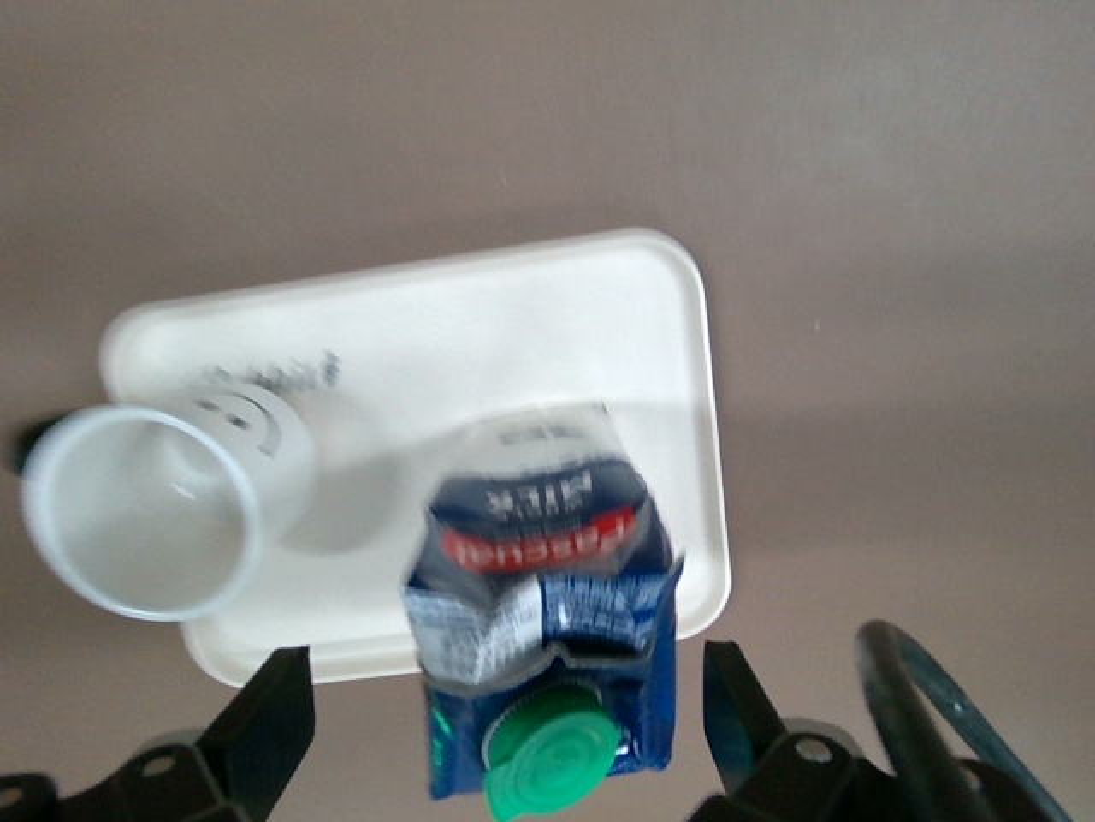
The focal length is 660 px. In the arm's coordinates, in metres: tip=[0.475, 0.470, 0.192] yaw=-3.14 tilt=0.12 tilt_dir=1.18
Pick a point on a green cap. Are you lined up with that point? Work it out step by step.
Green cap: pixel (550, 752)
Going straight down, the gripper lands at: (510, 642)
Offset right in the picture ≈ 0.010 m
Offset up in the picture ≈ -0.023 m
Picture right, in the arm's axes = (cos(yaw), sin(yaw)) = (cos(-3.14), sin(-3.14)) = (-1.000, -0.002)
Picture up, in the arm's axes = (-sin(yaw), cos(yaw)) = (0.002, -1.000)
Move = offset right × picture right + offset up × picture up = 0.010 × (-1.000, -0.002) + (-0.023) × (0.002, -1.000) = (-0.010, 0.023) m
New position = tip + move = (0.475, 0.470) + (-0.010, 0.023) = (0.465, 0.493) m
Length of the move = √((-0.010)² + 0.023²) = 0.025 m
Lined up (within 0.02 m)? 0.025 ≥ 0.02, so no
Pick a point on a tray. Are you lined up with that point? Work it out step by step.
Tray: pixel (389, 358)
Going straight down, the gripper lands at: (510, 642)
Offset right in the picture ≈ -0.078 m
Offset up in the picture ≈ 0.047 m
Picture right, in the arm's axes = (cos(yaw), sin(yaw)) = (cos(-3.14), sin(-3.14)) = (-1.000, -0.002)
Picture up, in the arm's axes = (-sin(yaw), cos(yaw)) = (0.002, -1.000)
Move = offset right × picture right + offset up × picture up = -0.078 × (-1.000, -0.002) + 0.047 × (0.002, -1.000) = (0.078, -0.047) m
New position = tip + move = (0.475, 0.470) + (0.078, -0.047) = (0.553, 0.423) m
Length of the move = √(0.078² + (-0.047)²) = 0.091 m
Lined up (within 0.02 m)? 0.091 ≥ 0.02, so no
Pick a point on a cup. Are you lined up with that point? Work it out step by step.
Cup: pixel (154, 504)
Going straight down, the gripper lands at: (510, 642)
Offset right in the picture ≈ -0.183 m
Offset up in the picture ≈ -0.016 m (measured in the arm's xy plane; from this camera angle, the point appears above the landing spot)
Picture right, in the arm's axes = (cos(yaw), sin(yaw)) = (cos(-3.14), sin(-3.14)) = (-1.000, -0.002)
Picture up, in the arm's axes = (-sin(yaw), cos(yaw)) = (0.002, -1.000)
Move = offset right × picture right + offset up × picture up = -0.183 × (-1.000, -0.002) + (-0.016) × (0.002, -1.000) = (0.183, 0.016) m
New position = tip + move = (0.475, 0.470) + (0.183, 0.016) = (0.658, 0.486) m
Length of the move = √(0.183² + 0.016²) = 0.184 m
Lined up (within 0.02 m)? 0.184 ≥ 0.02, so no
